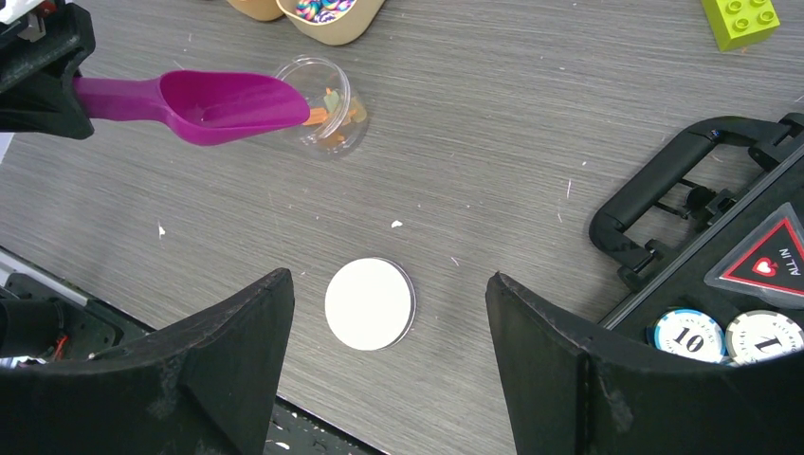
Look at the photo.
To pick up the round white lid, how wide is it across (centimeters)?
About 8.3 cm.

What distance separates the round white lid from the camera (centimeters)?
About 36.6 cm.

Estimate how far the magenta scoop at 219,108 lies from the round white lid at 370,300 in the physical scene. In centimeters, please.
About 20.6 cm.

